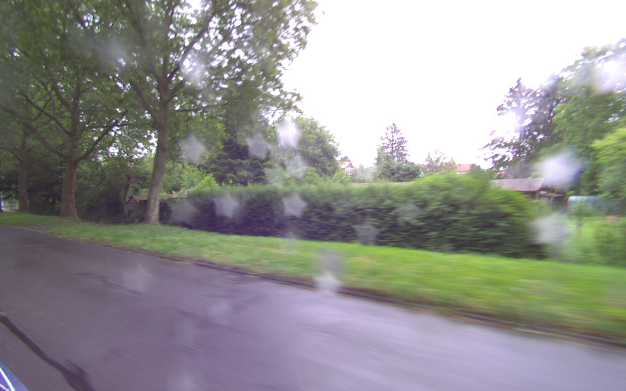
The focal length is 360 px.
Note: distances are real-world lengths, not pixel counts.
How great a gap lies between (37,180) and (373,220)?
46.0 meters

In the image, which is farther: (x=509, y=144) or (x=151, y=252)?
(x=509, y=144)

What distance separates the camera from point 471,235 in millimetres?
12253

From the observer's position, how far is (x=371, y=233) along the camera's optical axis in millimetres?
14566

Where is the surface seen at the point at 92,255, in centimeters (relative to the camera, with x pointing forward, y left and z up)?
(967, 603, -161)

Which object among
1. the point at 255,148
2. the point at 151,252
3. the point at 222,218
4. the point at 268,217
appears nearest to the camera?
the point at 151,252

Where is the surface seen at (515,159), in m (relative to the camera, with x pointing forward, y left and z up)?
(53.81, -28.91, 4.93)

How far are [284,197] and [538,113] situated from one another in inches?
2079

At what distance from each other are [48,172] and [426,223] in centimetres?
5079

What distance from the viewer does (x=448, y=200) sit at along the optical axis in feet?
42.4

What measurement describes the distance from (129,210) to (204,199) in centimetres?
1248

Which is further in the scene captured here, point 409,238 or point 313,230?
point 313,230

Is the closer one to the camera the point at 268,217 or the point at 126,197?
the point at 268,217

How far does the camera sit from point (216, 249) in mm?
9335

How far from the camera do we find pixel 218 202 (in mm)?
21218

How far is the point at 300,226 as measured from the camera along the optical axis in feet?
55.7

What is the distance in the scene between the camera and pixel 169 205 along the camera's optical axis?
27.1 metres

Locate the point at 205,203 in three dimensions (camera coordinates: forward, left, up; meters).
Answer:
(21.92, 6.54, -0.48)

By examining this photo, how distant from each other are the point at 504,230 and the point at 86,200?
1573 inches

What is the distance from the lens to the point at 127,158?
4077 centimetres

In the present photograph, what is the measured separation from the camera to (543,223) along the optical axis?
13.6 metres

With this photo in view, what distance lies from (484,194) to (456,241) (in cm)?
176

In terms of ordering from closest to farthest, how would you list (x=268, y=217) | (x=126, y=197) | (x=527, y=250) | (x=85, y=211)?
1. (x=527, y=250)
2. (x=268, y=217)
3. (x=126, y=197)
4. (x=85, y=211)
